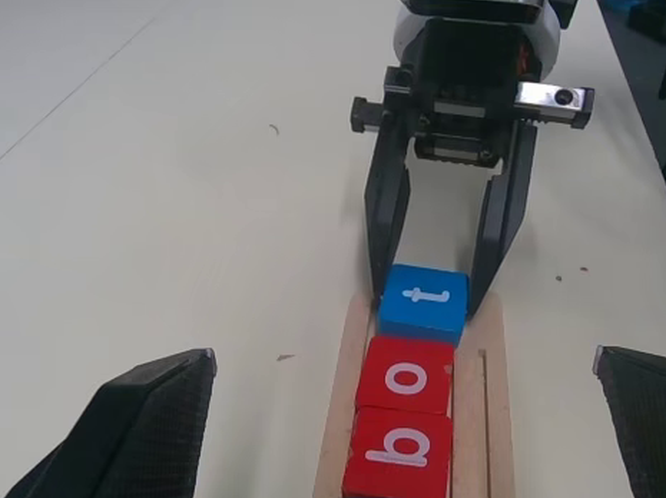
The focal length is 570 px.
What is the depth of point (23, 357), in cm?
22.8
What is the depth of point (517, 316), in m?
0.22
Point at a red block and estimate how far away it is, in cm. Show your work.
Position in the image: (400, 448)
Opposite edges: (352, 452), (448, 462)
Size in pixels = sqrt((448 - 352)**2 + (462 - 452)**2) = 97 px
True size ~ 2.9 cm
Depth = focal length * true size / size in pixels = 570 * 2.9 / 97 = 17.0 cm
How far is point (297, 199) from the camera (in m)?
0.29
